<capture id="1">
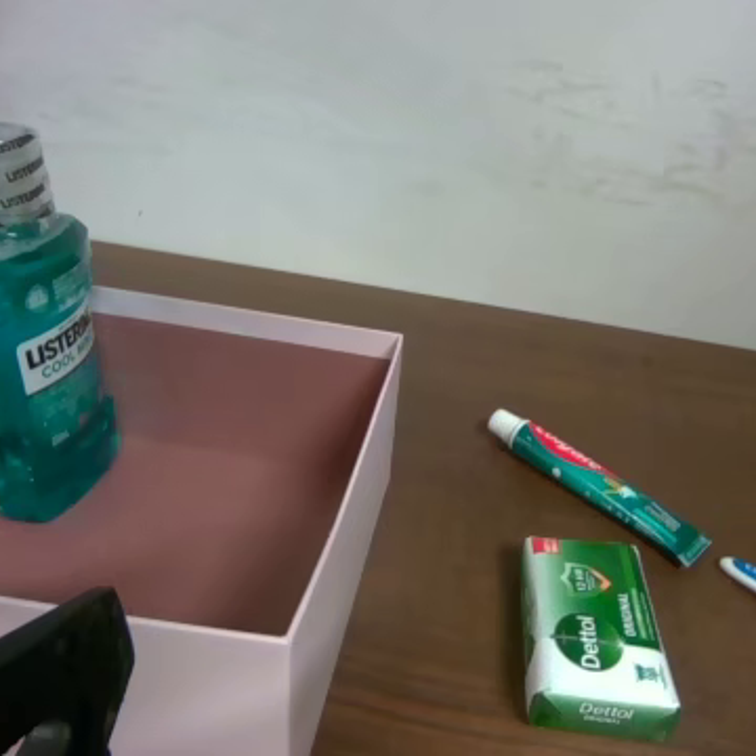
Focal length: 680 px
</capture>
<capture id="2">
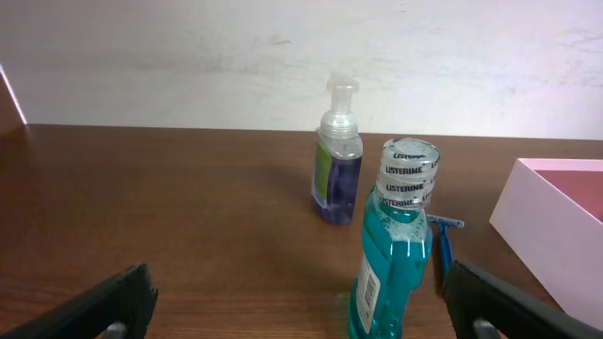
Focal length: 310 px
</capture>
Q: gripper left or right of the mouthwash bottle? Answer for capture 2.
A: Left.
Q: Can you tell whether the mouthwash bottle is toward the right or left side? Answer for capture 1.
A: Left.
